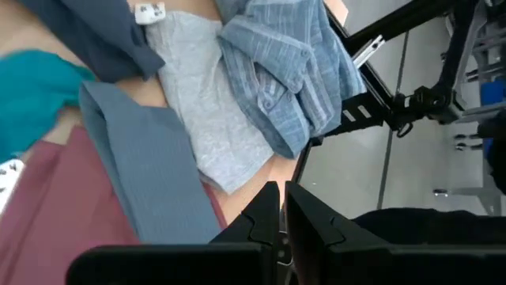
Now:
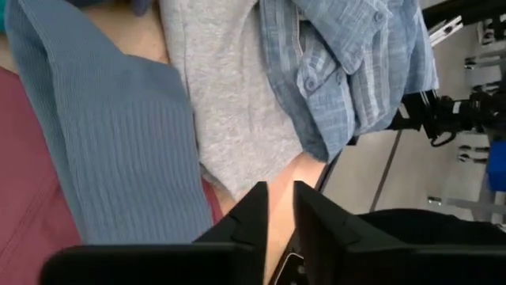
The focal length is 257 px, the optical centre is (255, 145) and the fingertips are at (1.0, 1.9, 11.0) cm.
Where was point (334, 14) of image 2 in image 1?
[273, 56]
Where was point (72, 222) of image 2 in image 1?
[123, 214]
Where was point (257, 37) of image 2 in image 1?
[226, 79]
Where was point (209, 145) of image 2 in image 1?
[202, 156]
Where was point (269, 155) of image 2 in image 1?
[247, 159]
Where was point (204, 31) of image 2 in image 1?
[188, 82]
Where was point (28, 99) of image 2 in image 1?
[93, 144]
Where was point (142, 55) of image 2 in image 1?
[151, 104]
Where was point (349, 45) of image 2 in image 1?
[289, 74]
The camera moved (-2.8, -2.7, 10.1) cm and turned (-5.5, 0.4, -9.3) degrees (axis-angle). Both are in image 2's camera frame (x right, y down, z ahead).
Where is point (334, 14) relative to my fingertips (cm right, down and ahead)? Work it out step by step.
Match in image 1: (273, 56)
Lens distortion: small
Without the rotation = (273, 56) rotated by (5.5, -0.4, 9.3) degrees = (289, 32)
Shift in x = 289 - 334 = -45 px
Pixels from centre = 289 - 255 = 34 px
Depth = (focal length × move right - pixels from centre × move ahead) / shift = (257 × (-2.8) - 34 × 10.1) / (-45) = (-719.6 - 343.4) / (-45) = -1063 / (-45) = 23.6 cm
Right of the camera = (x - centre x) × depth / focal length = (334 - 255) × 23.6 / 257 = 7.3 cm
Down from the camera = (y - centre y) × depth / focal length = (14 - 145) × 23.6 / 257 = -12.0 cm
Offset = (right, down, depth) - fingertips = (7.3, -12.0, 23.6) - (1.0, 1.9, 11.0) = (6.3, -13.9, 12.6) cm
Between the fingers? no
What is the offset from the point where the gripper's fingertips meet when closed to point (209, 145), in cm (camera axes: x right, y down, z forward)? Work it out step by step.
Match in image 1: (202, 156)
Lens distortion: small
Without the rotation = (202, 156) rotated by (5.5, -0.4, 9.3) degrees = (201, 123)
Shift in y = 123 - 145 = -22 px
Pixels from centre = 123 - 145 = -22 px
Depth = (focal length × move down - pixels from centre × move ahead) / shift = (257 × (-2.7) - (-22) × 10.1) / (-22) = (-693.9 - (-222.2)) / (-22) = -471.7 / (-22) = 21.4 cm
Right of the camera = (x - centre x) × depth / focal length = (209 - 255) × 21.4 / 257 = -3.8 cm
Down from the camera = (y - centre y) × depth / focal length = (145 - 145) × 21.4 / 257 = 0.0 cm
Offset = (right, down, depth) - fingertips = (-3.8, 0.0, 21.4) - (1.0, 1.9, 11.0) = (-4.8, -1.9, 10.4) cm
Between the fingers? no
